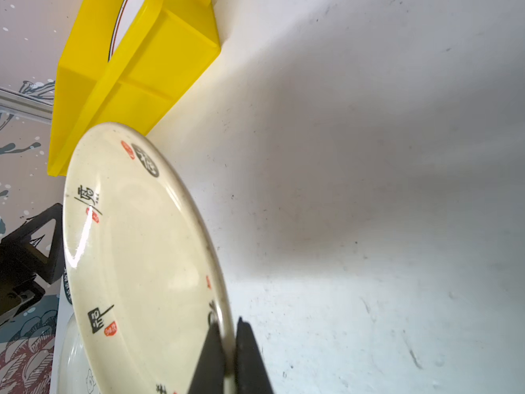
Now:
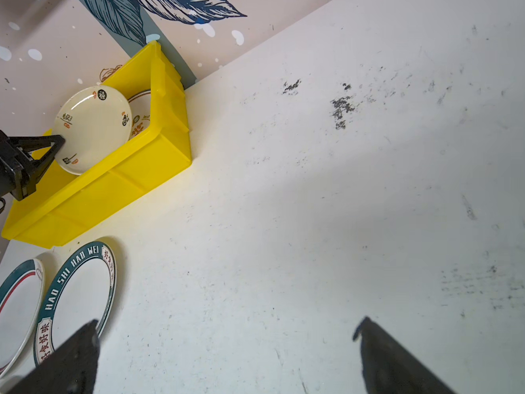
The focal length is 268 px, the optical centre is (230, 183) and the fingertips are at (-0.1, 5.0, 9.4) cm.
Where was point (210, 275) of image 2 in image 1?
[260, 198]
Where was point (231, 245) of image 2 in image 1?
[285, 156]
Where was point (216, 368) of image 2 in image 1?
[279, 312]
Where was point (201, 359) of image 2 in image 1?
[258, 299]
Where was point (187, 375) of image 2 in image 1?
[245, 316]
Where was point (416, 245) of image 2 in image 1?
out of view
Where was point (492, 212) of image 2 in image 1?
out of view
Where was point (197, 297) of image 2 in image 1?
[246, 226]
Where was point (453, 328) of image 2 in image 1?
out of view
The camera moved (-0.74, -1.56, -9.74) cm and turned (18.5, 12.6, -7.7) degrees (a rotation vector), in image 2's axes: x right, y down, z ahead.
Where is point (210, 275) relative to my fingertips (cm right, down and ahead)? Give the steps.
In image 1: (260, 198)
Lens distortion: small
Without the rotation = (260, 198) rotated by (-18.5, -12.6, 7.7) degrees = (192, 290)
Shift in x = 192 − 210 = -18 px
Pixels from centre = 192 − 230 = -38 px
Depth = (focal length × move right − pixels from centre × move ahead) ÷ shift = (268 × (-0.74) − (-38) × (-9.74)) ÷ (-18) = (-198.32 − 370.12) ÷ (-18) = -568.44 ÷ (-18) = 31.6 cm
Right of the camera ≈ -2.3 cm
Down from the camera ≈ 10.2 cm
From the fingertips = (right, down, depth) − fingertips = (-2.3, 10.2, 31.6) − (-0.1, 5.0, 9.4) = (-2.2, 5.2, 22.2) cm
Would the fingertips close on that exact spot? no
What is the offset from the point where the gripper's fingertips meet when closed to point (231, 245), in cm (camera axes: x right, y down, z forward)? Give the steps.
In image 1: (285, 156)
Lens distortion: small
Without the rotation = (285, 156) rotated by (-18.5, -12.6, 7.7) degrees = (223, 247)
Shift in x = 223 − 231 = -8 px, too small to triangulate
Estimated depth ≈ 32.0 cm
Right of the camera ≈ 0.1 cm
Down from the camera ≈ 7.0 cm
From the fingertips = (right, down, depth) − fingertips = (0.1, 7.0, 32.0) − (-0.1, 5.0, 9.4) = (0.2, 2.0, 22.6) cm
Would the fingertips close on that exact spot? no
